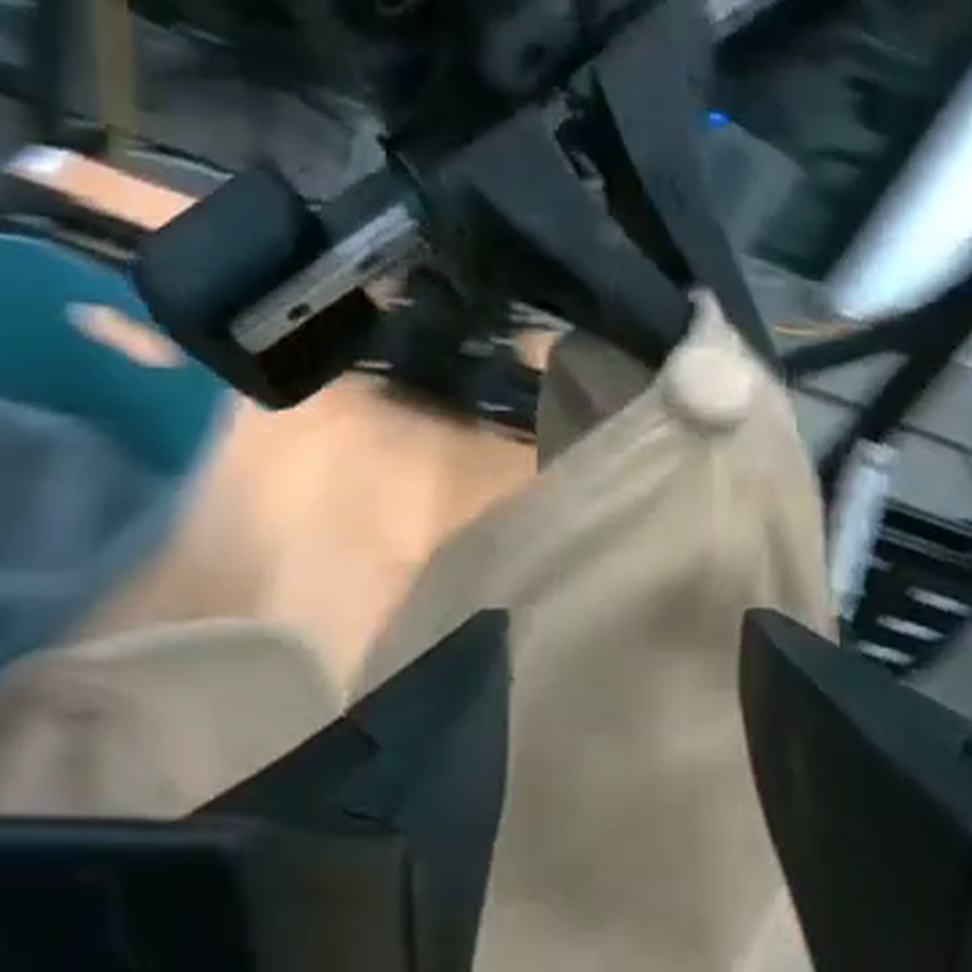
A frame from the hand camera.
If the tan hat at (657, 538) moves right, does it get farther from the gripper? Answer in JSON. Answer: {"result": true}
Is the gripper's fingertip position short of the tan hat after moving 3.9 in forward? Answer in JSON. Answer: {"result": false}
